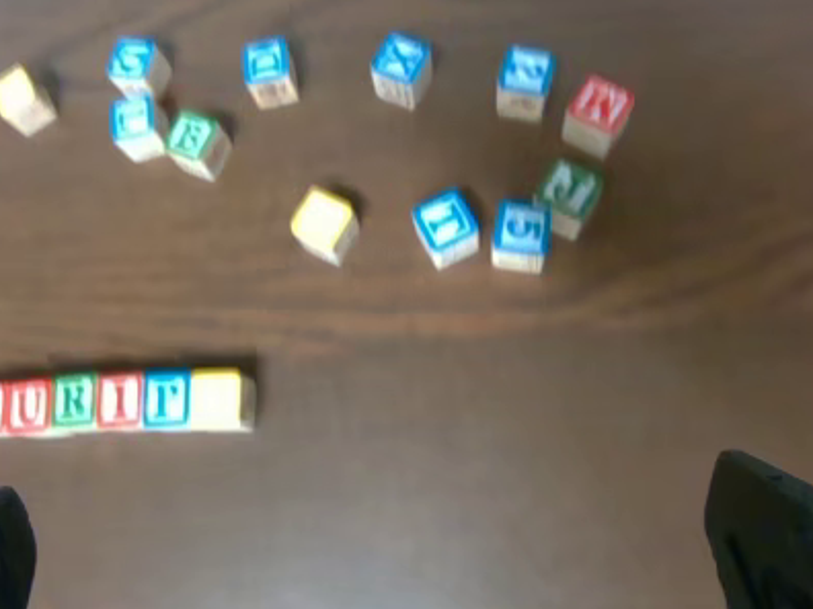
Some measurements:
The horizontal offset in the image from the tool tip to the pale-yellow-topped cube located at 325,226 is 1.6 cm to the left.
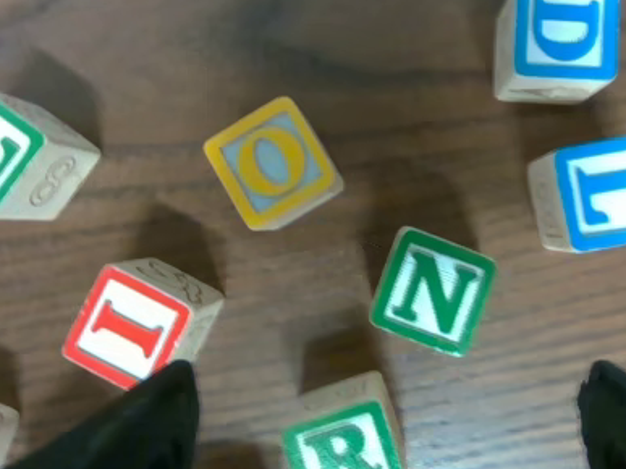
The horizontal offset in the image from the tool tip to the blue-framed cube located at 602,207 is 6.2 cm to the right.
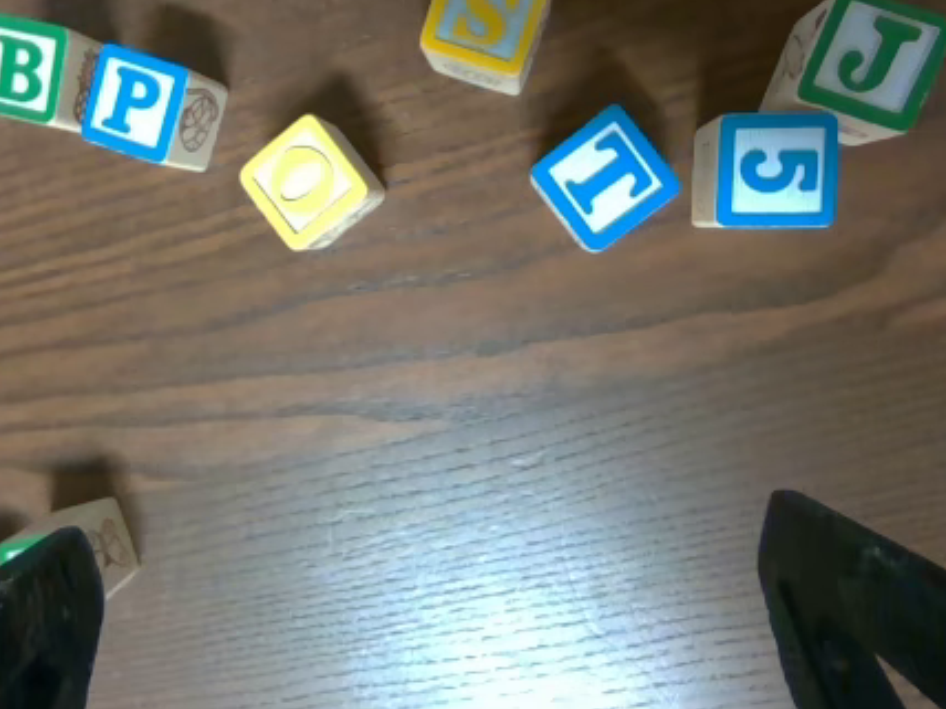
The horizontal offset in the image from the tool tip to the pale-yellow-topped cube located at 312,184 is 2.8 cm to the left.
